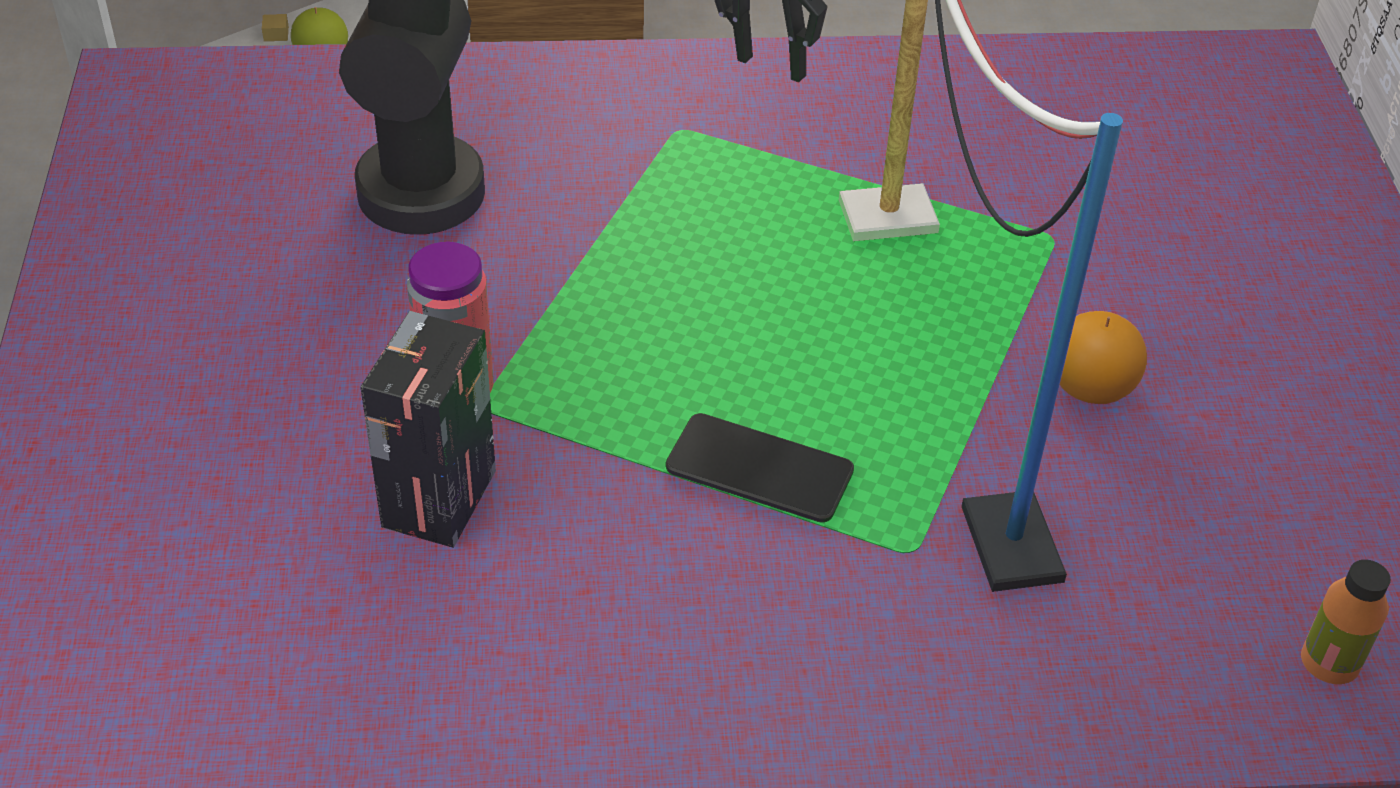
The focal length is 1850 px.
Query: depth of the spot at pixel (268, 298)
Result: roughly 1.71 m
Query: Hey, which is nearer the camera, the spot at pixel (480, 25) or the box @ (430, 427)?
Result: the box @ (430, 427)
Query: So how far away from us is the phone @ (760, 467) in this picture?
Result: roughly 1.57 m
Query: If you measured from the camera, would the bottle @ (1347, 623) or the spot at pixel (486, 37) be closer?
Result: the bottle @ (1347, 623)
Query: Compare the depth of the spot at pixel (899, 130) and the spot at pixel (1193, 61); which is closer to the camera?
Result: the spot at pixel (899, 130)
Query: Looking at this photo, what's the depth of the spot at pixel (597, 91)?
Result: roughly 1.94 m
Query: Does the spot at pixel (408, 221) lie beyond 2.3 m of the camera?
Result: no
